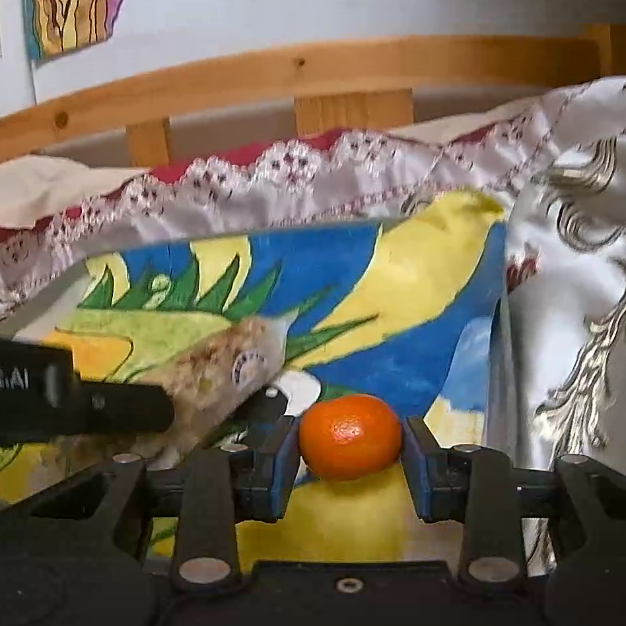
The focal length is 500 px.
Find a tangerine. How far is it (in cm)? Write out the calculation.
Pixel: (350, 436)
Edges: (341, 396), (359, 476)
Span in the image = sqrt((359 - 341)**2 + (476 - 396)**2) = 82 px
Real span ~ 2.2 cm
Depth = focal length * real span / span in the image = 500 * 2.2 / 82 = 13.4 cm
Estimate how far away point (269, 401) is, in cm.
23.8
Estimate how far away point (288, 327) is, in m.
0.294
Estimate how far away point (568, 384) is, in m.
0.179
